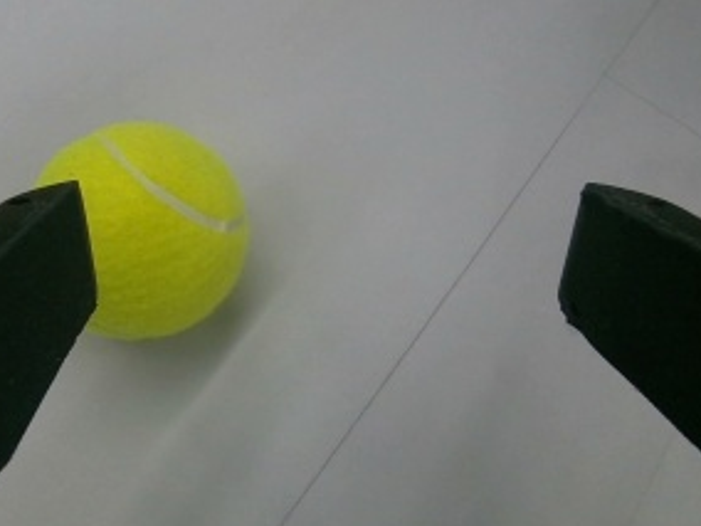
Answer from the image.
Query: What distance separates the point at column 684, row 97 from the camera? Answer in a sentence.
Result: The distance between the lens and the point at column 684, row 97 is 26.2 cm.
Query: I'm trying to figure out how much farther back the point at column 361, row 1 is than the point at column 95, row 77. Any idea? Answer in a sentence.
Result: Seen from the camera, the point at column 361, row 1 lies further off than the point at column 95, row 77 by about 3.6 cm.
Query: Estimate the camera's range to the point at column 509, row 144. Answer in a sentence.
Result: In this image, the depth of the point at column 509, row 144 is roughly 23.7 cm.
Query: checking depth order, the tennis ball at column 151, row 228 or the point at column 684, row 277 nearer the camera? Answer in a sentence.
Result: Out of the tennis ball at column 151, row 228 and the point at column 684, row 277, closest to the camera is the point at column 684, row 277.
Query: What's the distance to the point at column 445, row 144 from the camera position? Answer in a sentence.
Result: The camera's distance to the point at column 445, row 144 comes out to 23.1 cm.
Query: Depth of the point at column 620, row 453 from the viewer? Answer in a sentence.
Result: The camera is separated from the point at column 620, row 453 by 20.1 cm.
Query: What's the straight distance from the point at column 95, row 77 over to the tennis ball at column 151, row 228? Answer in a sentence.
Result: A straight line from the point at column 95, row 77 to the tennis ball at column 151, row 228 would be 11.7 cm long.
